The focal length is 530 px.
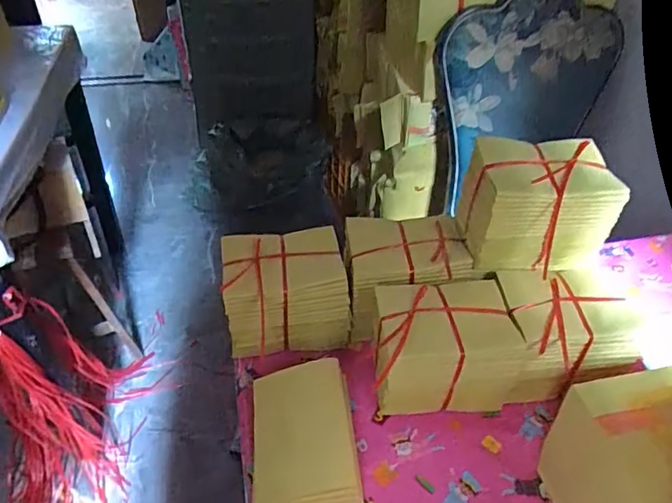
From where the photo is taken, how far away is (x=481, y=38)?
3.927 ft

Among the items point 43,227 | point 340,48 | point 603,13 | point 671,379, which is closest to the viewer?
point 671,379

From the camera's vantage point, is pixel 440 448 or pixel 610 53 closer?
pixel 440 448

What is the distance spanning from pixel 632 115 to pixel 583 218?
88.9cm

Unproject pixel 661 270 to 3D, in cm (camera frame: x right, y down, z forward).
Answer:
(54.9, 3.1, 88.6)

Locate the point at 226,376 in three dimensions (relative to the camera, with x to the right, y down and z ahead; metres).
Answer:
(-0.331, 0.380, 1.591)

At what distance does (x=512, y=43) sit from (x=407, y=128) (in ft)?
1.097

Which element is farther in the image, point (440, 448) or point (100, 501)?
point (100, 501)

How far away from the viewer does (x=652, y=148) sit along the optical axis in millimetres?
1386

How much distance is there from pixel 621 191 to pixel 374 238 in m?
0.312

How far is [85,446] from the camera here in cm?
131.6

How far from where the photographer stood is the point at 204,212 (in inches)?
83.22

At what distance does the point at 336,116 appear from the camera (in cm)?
182.1

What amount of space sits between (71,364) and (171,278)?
2.012 feet

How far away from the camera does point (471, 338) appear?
2.013ft

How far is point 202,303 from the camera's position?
1.793m

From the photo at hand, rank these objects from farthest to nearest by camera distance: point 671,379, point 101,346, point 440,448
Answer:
point 101,346 → point 440,448 → point 671,379

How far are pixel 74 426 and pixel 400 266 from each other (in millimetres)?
965

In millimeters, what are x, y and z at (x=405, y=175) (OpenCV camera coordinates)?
(202, -220, 1533)

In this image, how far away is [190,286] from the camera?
185.2cm

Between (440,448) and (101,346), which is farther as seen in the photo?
(101,346)

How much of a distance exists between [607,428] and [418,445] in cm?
22.3

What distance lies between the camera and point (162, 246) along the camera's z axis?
204.7 cm
